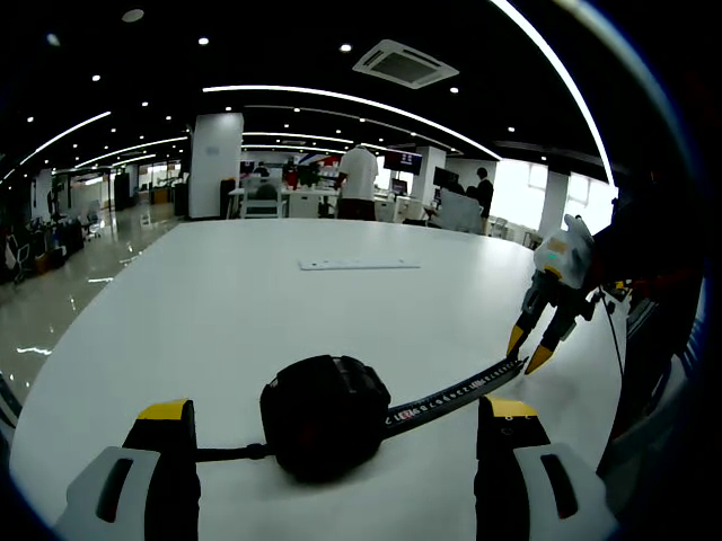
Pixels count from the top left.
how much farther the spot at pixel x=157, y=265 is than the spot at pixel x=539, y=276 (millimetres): 185
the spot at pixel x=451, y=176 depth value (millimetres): 3928
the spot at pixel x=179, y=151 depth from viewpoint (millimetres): 4375
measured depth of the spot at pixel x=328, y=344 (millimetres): 284
